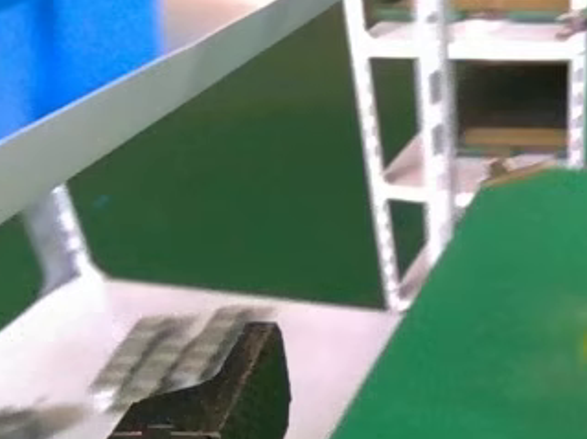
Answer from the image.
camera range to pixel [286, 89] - 3.299 metres
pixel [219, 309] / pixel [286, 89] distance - 2.506 metres
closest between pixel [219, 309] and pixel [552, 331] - pixel [552, 331]
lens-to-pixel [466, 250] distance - 0.683 metres
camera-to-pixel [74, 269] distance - 1.002 metres
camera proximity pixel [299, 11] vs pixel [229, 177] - pixel [299, 11]
